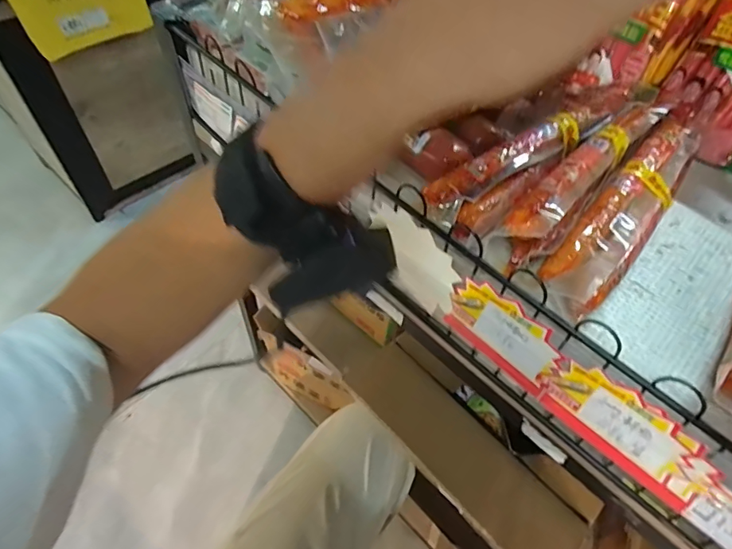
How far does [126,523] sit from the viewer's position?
1073 mm

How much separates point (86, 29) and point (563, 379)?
59.31 inches

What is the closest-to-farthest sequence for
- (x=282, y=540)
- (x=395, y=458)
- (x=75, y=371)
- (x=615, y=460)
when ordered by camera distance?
1. (x=75, y=371)
2. (x=615, y=460)
3. (x=282, y=540)
4. (x=395, y=458)

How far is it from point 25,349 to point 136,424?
44.88 inches

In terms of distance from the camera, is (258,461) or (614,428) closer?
(614,428)

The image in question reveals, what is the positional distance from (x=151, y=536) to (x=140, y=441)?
277 mm

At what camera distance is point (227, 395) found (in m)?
1.32

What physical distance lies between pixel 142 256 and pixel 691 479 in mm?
371

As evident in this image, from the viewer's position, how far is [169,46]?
613 mm

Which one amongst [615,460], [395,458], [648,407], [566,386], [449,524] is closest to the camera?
[648,407]

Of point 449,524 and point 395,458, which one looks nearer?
point 395,458

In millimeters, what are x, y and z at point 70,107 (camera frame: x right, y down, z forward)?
(-861, -490, 1429)

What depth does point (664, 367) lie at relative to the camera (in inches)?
14.08

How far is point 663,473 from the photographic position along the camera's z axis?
322 millimetres

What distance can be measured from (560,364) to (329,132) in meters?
0.25

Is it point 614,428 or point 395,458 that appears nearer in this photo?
point 614,428

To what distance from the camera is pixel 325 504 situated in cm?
56.7

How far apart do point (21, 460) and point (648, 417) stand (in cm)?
36.1

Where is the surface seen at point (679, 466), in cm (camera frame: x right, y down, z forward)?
(21.5, 13.2, 31.3)

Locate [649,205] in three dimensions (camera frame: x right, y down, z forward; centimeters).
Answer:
(25.8, -6.2, 41.6)

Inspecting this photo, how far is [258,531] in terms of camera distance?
544mm

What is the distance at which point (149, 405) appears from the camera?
123.9 cm

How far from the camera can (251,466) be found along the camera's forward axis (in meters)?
1.14
